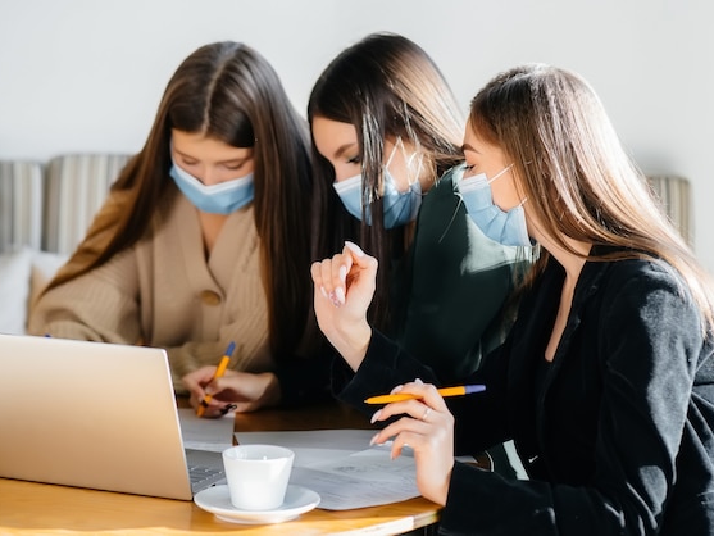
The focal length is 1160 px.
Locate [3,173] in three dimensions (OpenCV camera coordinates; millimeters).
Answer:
(-914, -244, 3014)

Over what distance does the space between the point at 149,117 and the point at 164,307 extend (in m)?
1.20

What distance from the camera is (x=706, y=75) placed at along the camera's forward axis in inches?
109

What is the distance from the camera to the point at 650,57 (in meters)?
2.86

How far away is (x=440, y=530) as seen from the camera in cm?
122

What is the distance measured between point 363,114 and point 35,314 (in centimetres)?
73

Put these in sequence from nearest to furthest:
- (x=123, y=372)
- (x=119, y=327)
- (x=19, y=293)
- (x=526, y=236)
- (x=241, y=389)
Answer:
(x=123, y=372), (x=526, y=236), (x=241, y=389), (x=119, y=327), (x=19, y=293)

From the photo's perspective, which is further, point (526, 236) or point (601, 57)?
point (601, 57)

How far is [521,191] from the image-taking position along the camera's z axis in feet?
4.50

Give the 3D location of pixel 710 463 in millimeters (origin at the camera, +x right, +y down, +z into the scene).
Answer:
(384, 212, 1256)

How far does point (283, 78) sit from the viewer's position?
3089mm

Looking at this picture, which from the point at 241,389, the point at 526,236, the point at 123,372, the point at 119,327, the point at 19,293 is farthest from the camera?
the point at 19,293

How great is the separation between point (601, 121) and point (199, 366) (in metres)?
0.83

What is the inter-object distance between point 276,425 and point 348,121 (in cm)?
46

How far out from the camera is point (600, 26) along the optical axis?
2.90 m

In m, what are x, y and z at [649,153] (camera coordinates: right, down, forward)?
(0.74, -0.29, 2.92)

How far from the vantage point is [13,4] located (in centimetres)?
309

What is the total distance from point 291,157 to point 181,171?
0.19 m

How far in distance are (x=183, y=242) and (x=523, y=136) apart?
0.88 m

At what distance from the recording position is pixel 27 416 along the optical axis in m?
1.24

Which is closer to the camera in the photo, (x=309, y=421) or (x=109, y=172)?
(x=309, y=421)

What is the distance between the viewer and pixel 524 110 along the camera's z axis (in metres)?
1.35

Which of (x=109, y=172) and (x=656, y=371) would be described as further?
(x=109, y=172)
